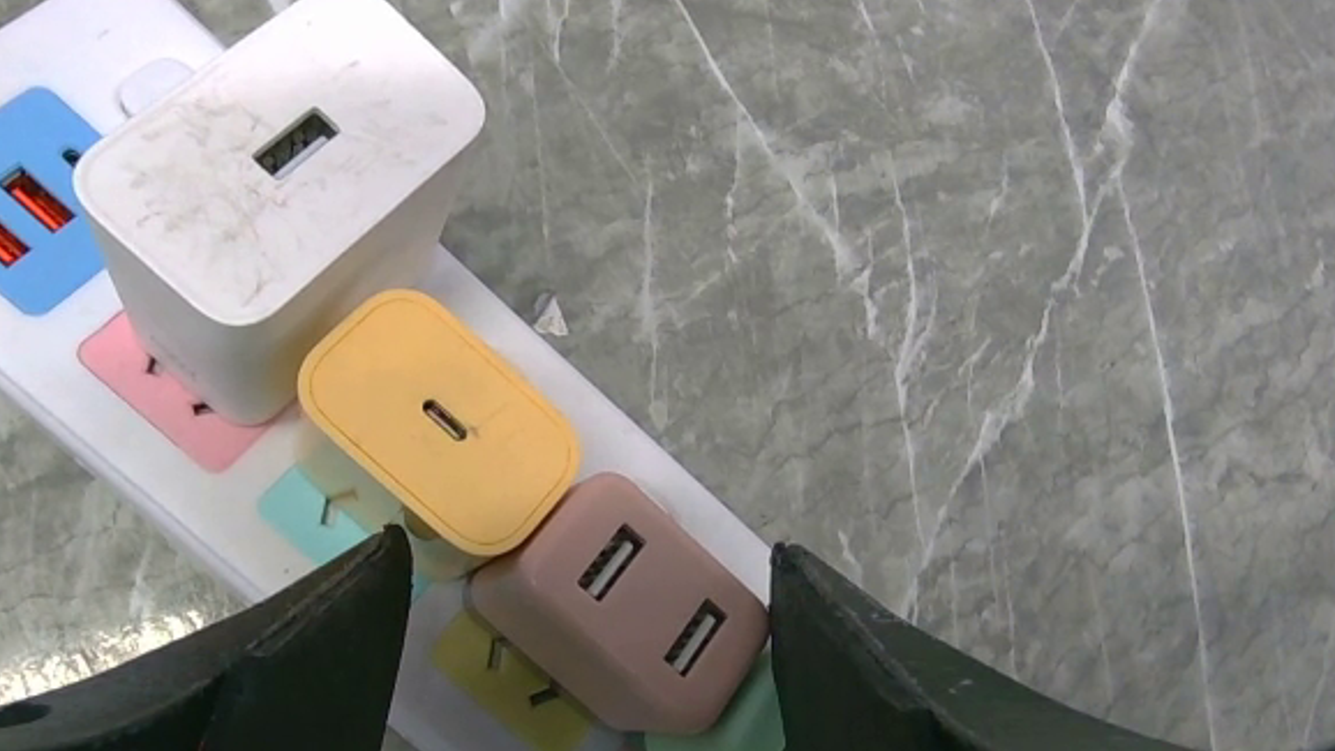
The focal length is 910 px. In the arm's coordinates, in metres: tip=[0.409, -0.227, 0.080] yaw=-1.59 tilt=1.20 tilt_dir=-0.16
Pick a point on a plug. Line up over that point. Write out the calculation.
Plug: pixel (613, 597)
Going straight down, the gripper lands at: (586, 559)
Gap right in the image: about 0.001 m
Gap up in the image: about -0.008 m
Image right, in the arm's axes = (cos(yaw), sin(yaw)) = (cos(-1.59), sin(-1.59)) = (-0.019, -1.000)
Image up, in the arm's axes = (-sin(yaw), cos(yaw)) = (1.000, -0.019)
Move = gap right * image right + gap up * image up = 0.001 * (-0.019, -1.000) + (-0.008) * (1.000, -0.019) = (-0.008, -0.001) m
New position = tip + move = (0.409, -0.227) + (-0.008, -0.001) = (0.401, -0.228) m
Length of the move = sqrt((-0.008)^2 + (-0.001)^2) = 0.008 m
Lined up to begin with (within 0.02 m)? 0.008 < 0.02, so yes
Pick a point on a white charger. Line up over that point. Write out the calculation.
White charger: pixel (280, 192)
Going straight down, the gripper lands at: (586, 559)
Gap right in the image: about -0.053 m
Gap up in the image: about 0.042 m
Image right, in the arm's axes = (cos(yaw), sin(yaw)) = (cos(-1.59), sin(-1.59)) = (-0.019, -1.000)
Image up, in the arm's axes = (-sin(yaw), cos(yaw)) = (1.000, -0.019)
Move = gap right * image right + gap up * image up = -0.053 * (-0.019, -1.000) + 0.042 * (1.000, -0.019) = (0.043, 0.052) m
New position = tip + move = (0.409, -0.227) + (0.043, 0.052) = (0.452, -0.175) m
Length of the move = sqrt(0.043^2 + 0.052^2) = 0.067 m
Lined up to begin with (within 0.02 m)? 0.067 >= 0.02, so no
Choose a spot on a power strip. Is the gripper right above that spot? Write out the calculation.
Power strip: pixel (109, 42)
Going straight down, the gripper lands at: (586, 559)
Gap right in the image: about -0.092 m
Gap up in the image: about 0.099 m
Image right, in the arm's axes = (cos(yaw), sin(yaw)) = (cos(-1.59), sin(-1.59)) = (-0.019, -1.000)
Image up, in the arm's axes = (-sin(yaw), cos(yaw)) = (1.000, -0.019)
Move = gap right * image right + gap up * image up = -0.092 * (-0.019, -1.000) + 0.099 * (1.000, -0.019) = (0.101, 0.090) m
New position = tip + move = (0.409, -0.227) + (0.101, 0.090) = (0.510, -0.137) m
Length of the move = sqrt(0.101^2 + 0.090^2) = 0.135 m
Lined up (within 0.02 m)? 0.135 >= 0.02, so no
